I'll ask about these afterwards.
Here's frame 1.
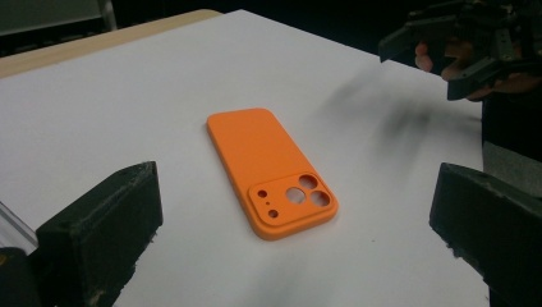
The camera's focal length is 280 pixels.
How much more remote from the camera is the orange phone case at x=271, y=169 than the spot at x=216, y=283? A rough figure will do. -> Looks like 0.07 m.
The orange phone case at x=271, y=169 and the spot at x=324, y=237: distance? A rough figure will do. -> My estimate is 0.07 m.
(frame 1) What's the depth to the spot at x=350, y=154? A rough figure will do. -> About 0.30 m.
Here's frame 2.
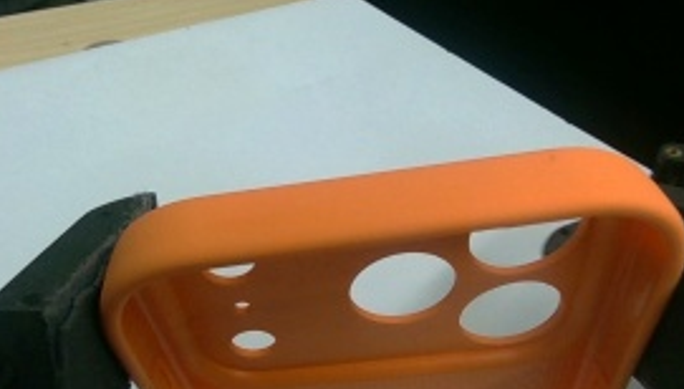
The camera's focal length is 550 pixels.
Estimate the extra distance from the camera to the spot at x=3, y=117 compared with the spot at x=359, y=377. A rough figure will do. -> Something like 0.20 m.
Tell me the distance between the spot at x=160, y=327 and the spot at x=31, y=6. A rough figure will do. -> Straight line: 1.84 m.
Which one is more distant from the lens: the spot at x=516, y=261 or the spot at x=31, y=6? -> The spot at x=31, y=6 lies farther out.
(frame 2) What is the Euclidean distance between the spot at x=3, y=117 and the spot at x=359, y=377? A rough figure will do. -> roughly 0.29 m
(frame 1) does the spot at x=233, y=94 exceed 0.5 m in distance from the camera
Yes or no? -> no
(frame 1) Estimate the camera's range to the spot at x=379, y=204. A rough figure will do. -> 0.25 m.
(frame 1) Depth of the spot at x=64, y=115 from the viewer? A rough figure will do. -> Around 0.28 m.
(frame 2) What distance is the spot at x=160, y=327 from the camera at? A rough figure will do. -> That's 0.08 m.
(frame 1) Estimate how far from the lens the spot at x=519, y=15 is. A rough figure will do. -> About 0.25 m.
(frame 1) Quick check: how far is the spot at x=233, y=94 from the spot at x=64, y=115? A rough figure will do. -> It's about 0.18 m.
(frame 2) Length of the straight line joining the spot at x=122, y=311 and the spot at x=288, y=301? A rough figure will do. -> About 0.02 m apart.
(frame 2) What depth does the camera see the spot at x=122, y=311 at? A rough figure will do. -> It's roughly 0.07 m from the lens.
